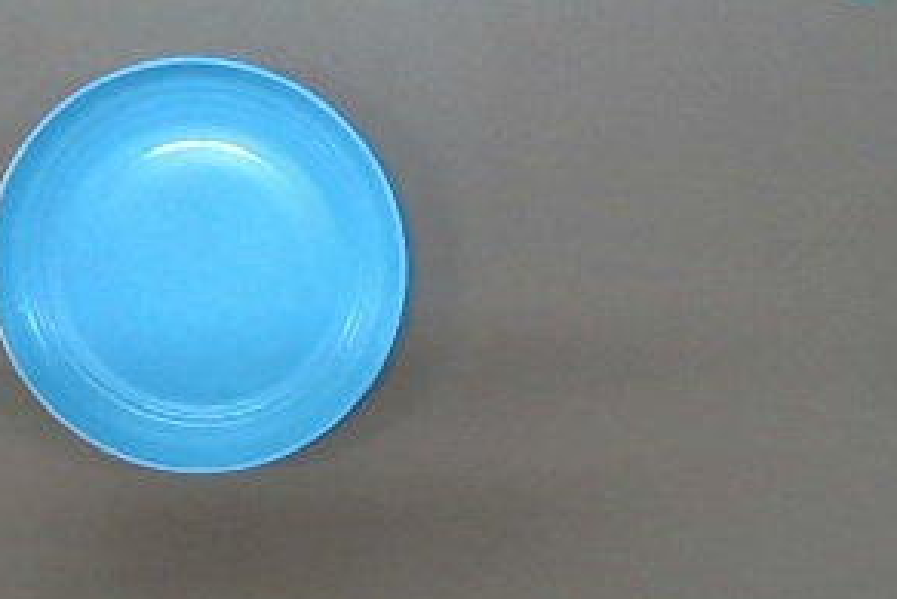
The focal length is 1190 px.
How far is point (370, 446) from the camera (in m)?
0.597
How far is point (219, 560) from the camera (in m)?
0.609
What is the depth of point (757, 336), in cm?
58.5
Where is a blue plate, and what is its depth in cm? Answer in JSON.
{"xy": [195, 244], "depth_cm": 57.4}
